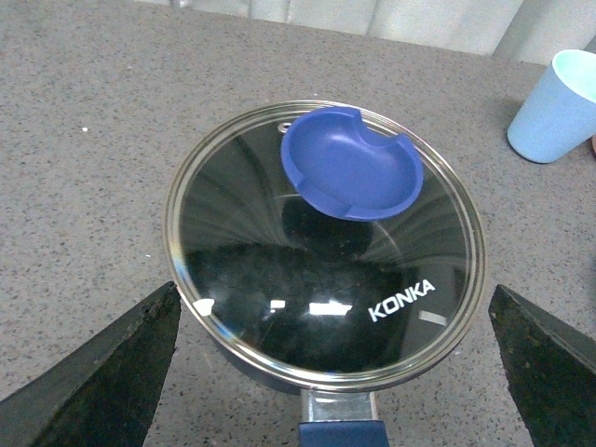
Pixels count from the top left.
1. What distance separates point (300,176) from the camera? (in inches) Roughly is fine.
Approximately 6 in.
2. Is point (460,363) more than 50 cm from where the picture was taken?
No
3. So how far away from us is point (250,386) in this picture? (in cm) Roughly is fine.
That's 23 cm.
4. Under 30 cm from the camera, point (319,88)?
No
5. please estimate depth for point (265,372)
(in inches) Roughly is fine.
6 in or so.
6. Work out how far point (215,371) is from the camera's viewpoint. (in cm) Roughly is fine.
Roughly 23 cm from the viewpoint.
